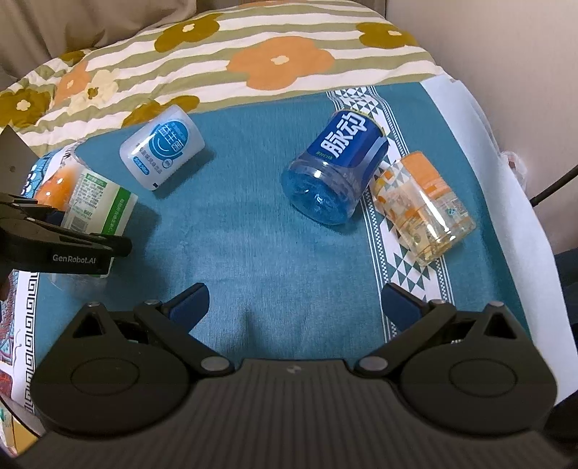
What's the camera's distance to the blue cup seen at (338, 169)? Use centimeters. Roughly is fine. Just the number.
18
Camera-to-striped flowered blanket seen at (252, 54) range? Use centimeters. Roughly is fine. Just the number.
63
please estimate depth for point (266, 35)
Use centimeters. Roughly is fine. Just the number.
67
Estimate how far from the lens point (346, 156) is. Use centimeters. Roughly is fine. Just the number.
19
Determine the distance from point (193, 95) to the blue cup seen at (338, 169). Use centimeters. Roughly is fine. Just the number.
56
delta depth point (193, 95) vs point (162, 148)? Use centimeters. Roughly is fine. Just the number.
37
what is distance of point (205, 213) to the camera
Use centimeters. Roughly is fine. Just the number.
24
If I'm looking through this camera, how far away is point (65, 185)? Use centimeters. Roughly is fine. Just the number.
21
